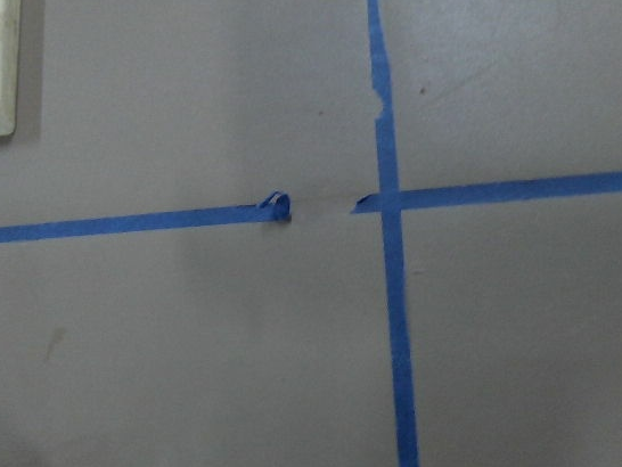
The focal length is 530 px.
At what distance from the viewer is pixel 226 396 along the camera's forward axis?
0.927ft

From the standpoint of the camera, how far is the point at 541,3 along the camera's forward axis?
0.269 metres

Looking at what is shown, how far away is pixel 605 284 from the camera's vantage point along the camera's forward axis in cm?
24.9

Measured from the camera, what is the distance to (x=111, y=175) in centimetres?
31.2

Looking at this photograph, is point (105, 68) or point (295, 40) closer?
point (295, 40)

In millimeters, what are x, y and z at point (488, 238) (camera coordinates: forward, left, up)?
(262, -88, -3)

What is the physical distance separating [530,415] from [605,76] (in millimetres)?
167

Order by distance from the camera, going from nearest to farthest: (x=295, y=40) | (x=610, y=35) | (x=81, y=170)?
1. (x=610, y=35)
2. (x=295, y=40)
3. (x=81, y=170)

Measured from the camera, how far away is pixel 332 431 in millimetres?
269

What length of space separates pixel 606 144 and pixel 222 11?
0.219 meters

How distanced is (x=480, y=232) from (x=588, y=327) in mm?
65

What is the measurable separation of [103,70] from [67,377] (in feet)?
0.609

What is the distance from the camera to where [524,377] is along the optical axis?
0.826 feet

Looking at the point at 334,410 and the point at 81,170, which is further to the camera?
the point at 81,170

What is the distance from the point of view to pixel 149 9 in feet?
1.046

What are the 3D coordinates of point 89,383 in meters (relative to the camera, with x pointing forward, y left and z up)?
(0.301, 0.127, -0.086)

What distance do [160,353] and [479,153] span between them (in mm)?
202

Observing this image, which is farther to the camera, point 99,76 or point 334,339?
point 99,76

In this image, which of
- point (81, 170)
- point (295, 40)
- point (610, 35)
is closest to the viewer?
point (610, 35)

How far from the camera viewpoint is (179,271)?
0.296m

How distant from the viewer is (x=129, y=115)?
0.314m

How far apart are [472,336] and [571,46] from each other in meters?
0.153

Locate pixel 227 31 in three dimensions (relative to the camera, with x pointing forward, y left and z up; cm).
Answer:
(30.6, 4.9, 11.8)
